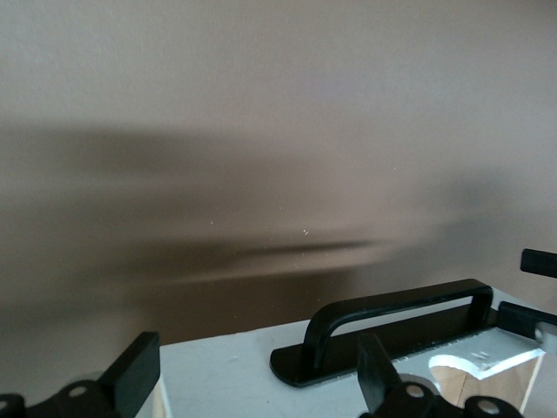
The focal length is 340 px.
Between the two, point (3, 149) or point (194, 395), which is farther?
point (3, 149)

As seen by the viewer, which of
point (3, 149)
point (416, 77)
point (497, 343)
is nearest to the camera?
point (3, 149)

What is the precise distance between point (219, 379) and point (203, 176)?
0.163 metres

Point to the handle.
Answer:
(400,314)

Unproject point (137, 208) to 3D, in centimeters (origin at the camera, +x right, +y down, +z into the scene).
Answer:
(-11.6, -0.3, 27.1)

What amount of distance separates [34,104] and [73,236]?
0.096 meters

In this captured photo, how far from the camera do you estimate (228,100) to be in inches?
10.90

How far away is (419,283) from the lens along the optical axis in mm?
494

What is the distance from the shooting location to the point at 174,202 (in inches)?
11.17

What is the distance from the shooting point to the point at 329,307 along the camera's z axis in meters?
0.208

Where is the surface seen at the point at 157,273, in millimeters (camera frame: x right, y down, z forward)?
(-110, 54, 297)

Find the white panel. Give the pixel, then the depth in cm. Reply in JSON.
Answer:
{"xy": [226, 374], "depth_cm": 19.1}

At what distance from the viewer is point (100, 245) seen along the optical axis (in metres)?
0.267

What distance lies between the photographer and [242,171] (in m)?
0.303

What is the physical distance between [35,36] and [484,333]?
37.8 centimetres

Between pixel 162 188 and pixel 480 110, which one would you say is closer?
pixel 162 188

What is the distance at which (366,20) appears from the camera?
0.313 meters

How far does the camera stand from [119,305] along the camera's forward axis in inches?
11.42

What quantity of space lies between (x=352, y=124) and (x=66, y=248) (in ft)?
0.914
